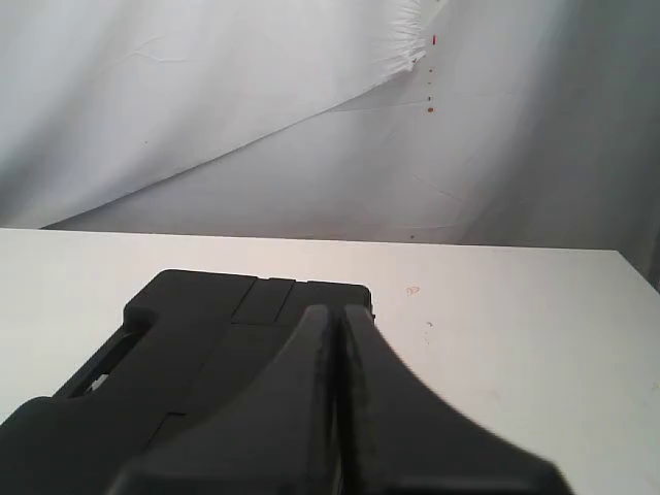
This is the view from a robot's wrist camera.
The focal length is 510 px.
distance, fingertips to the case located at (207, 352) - 295 millimetres
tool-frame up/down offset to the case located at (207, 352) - down 154 millimetres
